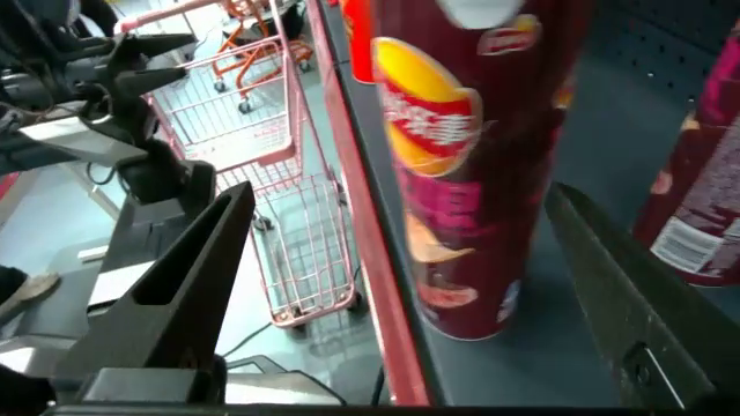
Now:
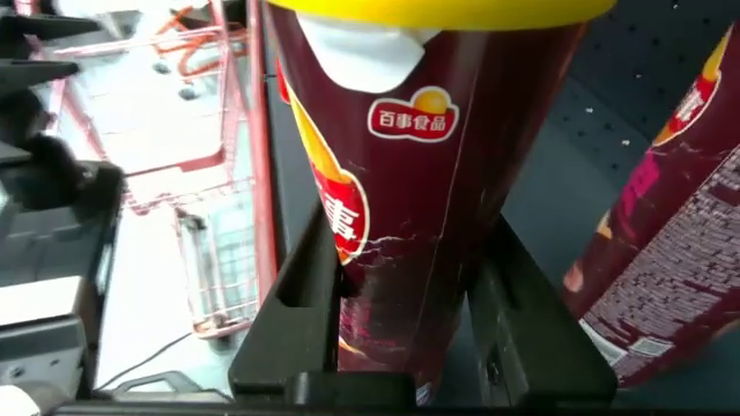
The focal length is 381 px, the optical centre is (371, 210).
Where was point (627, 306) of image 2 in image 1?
[720, 189]
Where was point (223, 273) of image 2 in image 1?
[293, 268]
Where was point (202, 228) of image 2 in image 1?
[271, 228]
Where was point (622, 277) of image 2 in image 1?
[712, 161]
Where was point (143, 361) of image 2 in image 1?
[230, 350]
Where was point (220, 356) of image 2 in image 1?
[297, 343]
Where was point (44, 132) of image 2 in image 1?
[155, 135]
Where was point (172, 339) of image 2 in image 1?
[257, 328]
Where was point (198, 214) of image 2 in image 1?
[266, 215]
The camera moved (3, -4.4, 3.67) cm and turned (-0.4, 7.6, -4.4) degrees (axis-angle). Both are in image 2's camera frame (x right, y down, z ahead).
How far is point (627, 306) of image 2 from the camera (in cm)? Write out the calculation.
In image 1: (720, 189)
Lens distortion: small
With the camera's turn undone = (720, 189) rotated by (0.4, -7.6, 4.4) degrees = (637, 211)
Disparity in y = 211 - 306 = -95 px
Pixels from centre = 211 - 210 = 1 px
Depth = (focal length * move down - pixels from centre * move ahead) / disparity = (381 * (-4.4) - 1 * 3.67) / (-95) = (-1676.4 - 3.67) / (-95) = -1680.07 / (-95) = 17.7 cm
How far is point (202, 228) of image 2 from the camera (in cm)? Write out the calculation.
In image 1: (271, 228)
Lens distortion: small
With the camera's turn undone = (271, 228) rotated by (0.4, -7.6, 4.4) degrees = (214, 216)
Disparity in x = 214 - 202 = 12 px
Pixels from centre = 214 - 371 = -157 px
Depth = (focal length * move right - pixels from centre * move ahead) / disparity = (381 * 3 - (-157) * 3.67) / 12 = (1143 - (-576.19)) / 12 = 1719.19 / 12 = 143.3 cm
